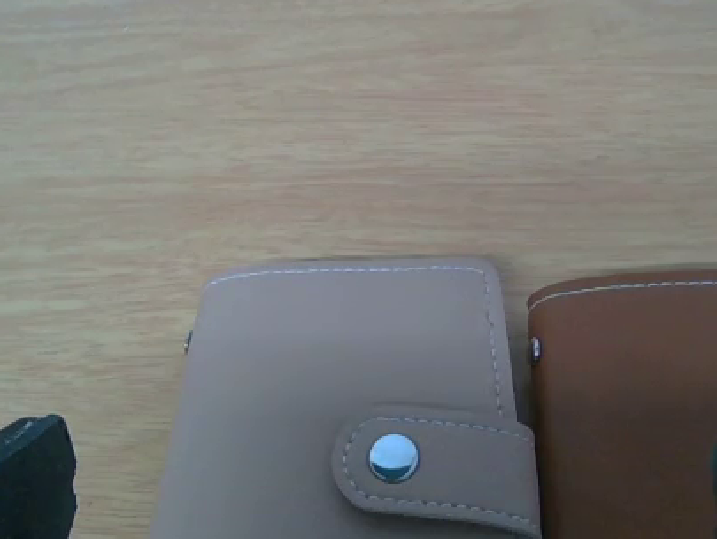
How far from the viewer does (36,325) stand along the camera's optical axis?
0.668 ft

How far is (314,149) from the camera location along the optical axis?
22.7 cm

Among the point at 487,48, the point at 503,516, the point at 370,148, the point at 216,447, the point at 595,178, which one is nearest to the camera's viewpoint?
the point at 503,516

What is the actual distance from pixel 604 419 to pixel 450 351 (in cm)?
3.5

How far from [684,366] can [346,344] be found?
0.073 m

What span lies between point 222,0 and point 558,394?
8.87 inches

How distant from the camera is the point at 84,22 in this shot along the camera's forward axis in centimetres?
29.9

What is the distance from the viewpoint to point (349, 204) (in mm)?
211

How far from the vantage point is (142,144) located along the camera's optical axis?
0.243 metres

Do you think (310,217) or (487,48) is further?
(487,48)

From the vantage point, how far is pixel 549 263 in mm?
186

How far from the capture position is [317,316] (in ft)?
0.554

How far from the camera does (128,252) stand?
214mm

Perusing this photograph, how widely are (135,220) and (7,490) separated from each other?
0.480 ft

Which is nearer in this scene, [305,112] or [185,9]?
[305,112]

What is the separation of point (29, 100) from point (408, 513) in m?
0.223

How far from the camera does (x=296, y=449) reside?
14.9 centimetres

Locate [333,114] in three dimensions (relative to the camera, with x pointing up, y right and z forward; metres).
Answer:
(0.053, -0.008, 0.236)

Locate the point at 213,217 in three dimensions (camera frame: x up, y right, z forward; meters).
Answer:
(0.016, -0.045, 0.217)

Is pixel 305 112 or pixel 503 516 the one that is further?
pixel 305 112

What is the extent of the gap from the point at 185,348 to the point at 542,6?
180mm

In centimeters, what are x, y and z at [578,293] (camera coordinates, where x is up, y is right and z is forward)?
(-0.6, 5.2, 16.3)

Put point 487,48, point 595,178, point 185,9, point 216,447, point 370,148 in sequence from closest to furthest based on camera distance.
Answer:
point 216,447, point 595,178, point 370,148, point 487,48, point 185,9
